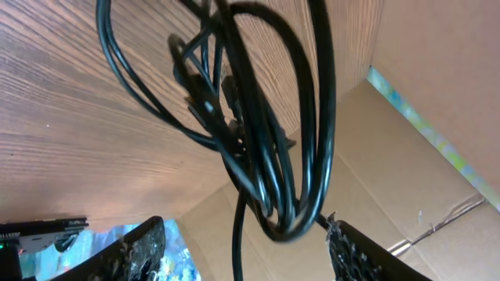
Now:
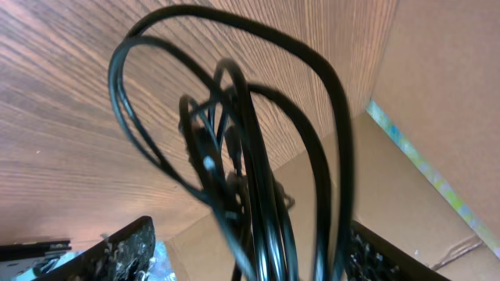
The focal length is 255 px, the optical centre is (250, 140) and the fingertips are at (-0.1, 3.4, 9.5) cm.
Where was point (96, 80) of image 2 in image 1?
[95, 49]
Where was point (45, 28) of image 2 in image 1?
out of view
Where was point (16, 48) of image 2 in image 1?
[17, 17]
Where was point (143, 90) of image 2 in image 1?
[141, 59]
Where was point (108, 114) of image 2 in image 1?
[110, 85]
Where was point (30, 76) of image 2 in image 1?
[33, 46]
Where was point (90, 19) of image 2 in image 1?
out of view
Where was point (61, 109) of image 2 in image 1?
[66, 81]
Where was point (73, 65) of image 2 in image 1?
[72, 34]
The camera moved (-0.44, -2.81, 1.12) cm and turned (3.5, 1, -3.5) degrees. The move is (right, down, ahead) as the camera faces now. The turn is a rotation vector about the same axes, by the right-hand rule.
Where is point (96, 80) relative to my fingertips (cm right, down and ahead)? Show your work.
In image 1: (95, 49)
Lens distortion: small
Corrected for the turn = (95, 49) rotated by (-3.5, -1, 3.5) degrees = (97, 56)
Shift in y = 56 - 80 = -24 px
Pixels from centre = 56 - 140 = -84 px
Depth = (focal length * move down - pixels from centre * move ahead) / shift = (255 * (-2.81) - (-84) * 1.12) / (-24) = (-716.55 - (-94.08)) / (-24) = -622.47 / (-24) = 25.9 cm
Right of the camera ~ -15.8 cm
Down from the camera ~ -6.2 cm
From the fingertips = (right, down, depth) - fingertips = (-15.8, -6.2, 25.9) - (-0.1, 3.4, 9.5) = (-15.7, -9.6, 16.4) cm
If I closed now, would that point be between the fingertips? no
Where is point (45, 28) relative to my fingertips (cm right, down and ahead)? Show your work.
In image 1: out of view, so can't triangulate
Estimated depth ~ 19.6 cm
Right of the camera ~ -16.0 cm
Down from the camera ~ -8.8 cm
From the fingertips = (right, down, depth) - fingertips = (-16.0, -8.8, 19.6) - (-0.1, 3.4, 9.5) = (-15.9, -12.2, 10.1) cm
If I closed now, would that point be between the fingertips? no
